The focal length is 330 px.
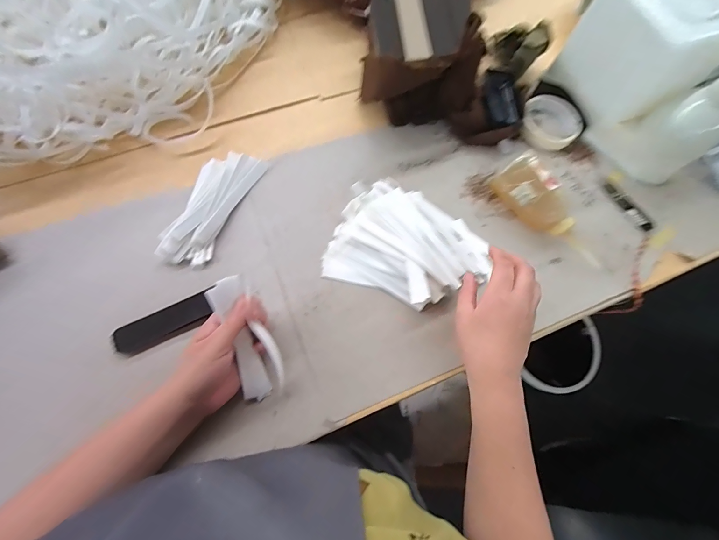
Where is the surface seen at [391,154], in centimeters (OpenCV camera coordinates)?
(4.8, -17.4, 49.8)

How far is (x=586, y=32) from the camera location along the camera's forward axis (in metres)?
0.47

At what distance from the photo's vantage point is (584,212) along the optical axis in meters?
0.48

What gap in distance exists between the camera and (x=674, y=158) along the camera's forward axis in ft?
1.55

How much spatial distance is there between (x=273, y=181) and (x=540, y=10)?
0.61 metres

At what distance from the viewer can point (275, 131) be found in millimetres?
496

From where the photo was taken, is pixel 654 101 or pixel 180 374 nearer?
pixel 180 374

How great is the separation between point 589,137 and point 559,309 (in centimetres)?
29.3

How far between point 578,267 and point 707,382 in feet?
5.09

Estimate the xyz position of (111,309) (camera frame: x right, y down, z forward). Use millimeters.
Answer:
(-316, 50, 420)

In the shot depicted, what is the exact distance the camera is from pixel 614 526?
1.00 metres

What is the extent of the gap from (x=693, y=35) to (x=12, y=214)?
870 millimetres

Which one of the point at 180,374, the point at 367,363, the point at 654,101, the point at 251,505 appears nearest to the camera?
the point at 251,505

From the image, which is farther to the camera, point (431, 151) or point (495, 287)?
point (431, 151)

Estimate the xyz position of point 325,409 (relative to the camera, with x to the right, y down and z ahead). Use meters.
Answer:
(-0.039, 0.160, 0.378)

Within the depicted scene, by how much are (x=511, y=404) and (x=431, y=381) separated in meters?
0.10

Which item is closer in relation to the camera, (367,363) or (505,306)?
(505,306)

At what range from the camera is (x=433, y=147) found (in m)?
0.51

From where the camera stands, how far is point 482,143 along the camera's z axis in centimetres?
51.2

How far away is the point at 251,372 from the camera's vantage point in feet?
1.22

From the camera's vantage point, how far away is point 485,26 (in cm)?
58.7

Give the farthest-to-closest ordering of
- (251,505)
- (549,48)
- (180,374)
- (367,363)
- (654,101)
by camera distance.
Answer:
(549,48)
(654,101)
(367,363)
(180,374)
(251,505)

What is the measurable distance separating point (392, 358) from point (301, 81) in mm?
446
